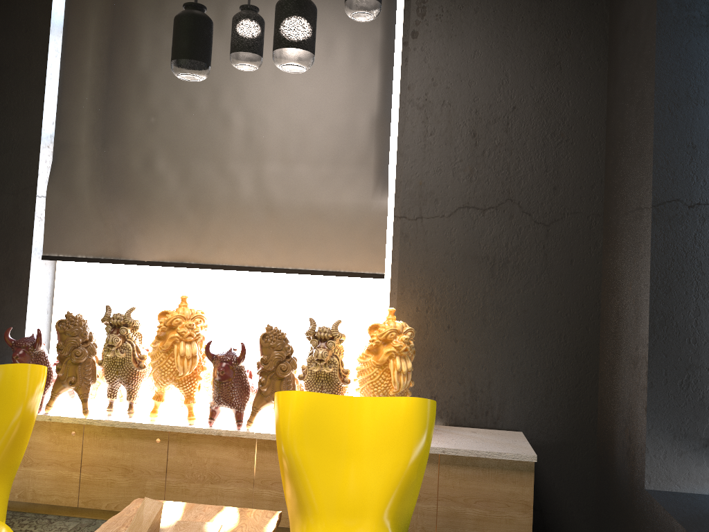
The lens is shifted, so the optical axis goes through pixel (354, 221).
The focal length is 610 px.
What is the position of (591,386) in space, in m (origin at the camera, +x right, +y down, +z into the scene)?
(1.28, 0.89, 3.31)

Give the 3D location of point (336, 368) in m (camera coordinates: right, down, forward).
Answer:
(-0.09, 0.73, 3.05)

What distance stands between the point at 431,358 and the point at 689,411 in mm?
1277

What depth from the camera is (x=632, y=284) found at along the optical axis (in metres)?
2.87

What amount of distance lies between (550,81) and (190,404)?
2606mm

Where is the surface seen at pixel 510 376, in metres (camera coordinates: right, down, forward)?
(0.86, 0.85, 3.35)

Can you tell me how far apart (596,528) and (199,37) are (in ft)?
10.2

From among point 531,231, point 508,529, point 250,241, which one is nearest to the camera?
point 508,529

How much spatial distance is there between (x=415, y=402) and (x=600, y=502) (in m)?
1.53

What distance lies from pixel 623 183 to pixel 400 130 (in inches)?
51.2

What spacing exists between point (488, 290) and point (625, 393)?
0.85 metres

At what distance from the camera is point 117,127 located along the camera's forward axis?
3868mm

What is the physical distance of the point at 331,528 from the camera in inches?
87.6

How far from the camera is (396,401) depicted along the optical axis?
2.38m

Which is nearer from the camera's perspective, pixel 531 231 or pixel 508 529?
pixel 508 529

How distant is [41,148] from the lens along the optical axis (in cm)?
394

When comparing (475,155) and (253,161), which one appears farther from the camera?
(253,161)

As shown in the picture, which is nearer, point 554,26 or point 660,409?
point 660,409

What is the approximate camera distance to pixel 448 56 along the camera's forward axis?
3498mm

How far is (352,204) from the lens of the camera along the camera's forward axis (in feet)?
12.2

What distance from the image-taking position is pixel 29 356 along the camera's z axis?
314 cm

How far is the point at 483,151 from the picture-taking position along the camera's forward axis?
345cm

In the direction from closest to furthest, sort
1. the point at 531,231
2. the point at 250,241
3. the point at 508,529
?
the point at 508,529 → the point at 531,231 → the point at 250,241
